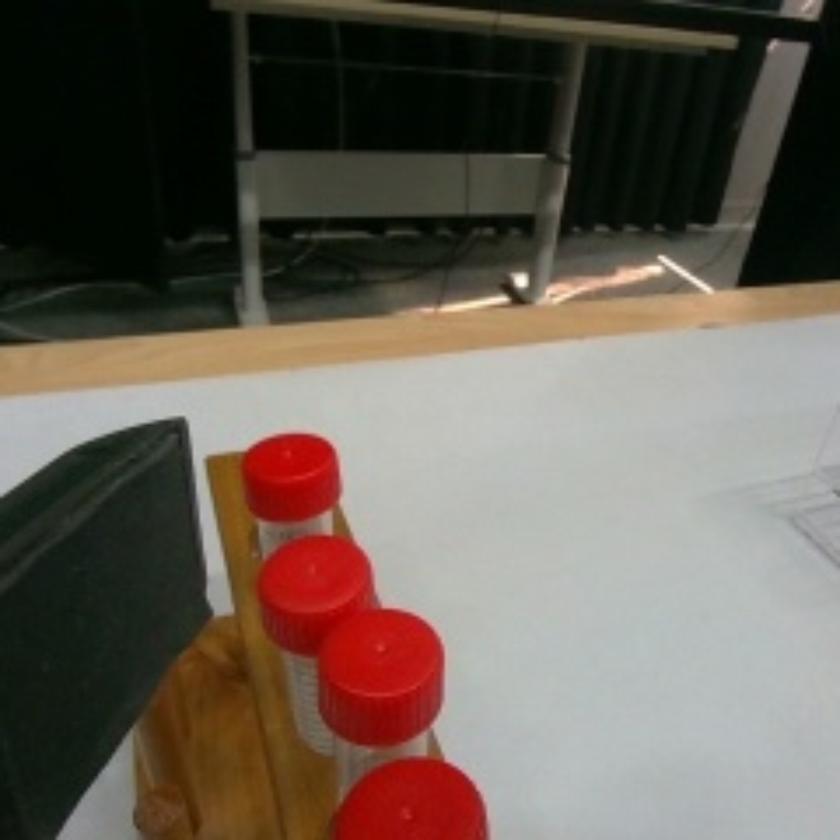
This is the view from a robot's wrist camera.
Vertical direction of the red-capped test tube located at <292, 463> from the red cap located at <383, 649> in the frame: up
With the camera unmoved, the horizontal direction the red-capped test tube must move in to be centred is right.
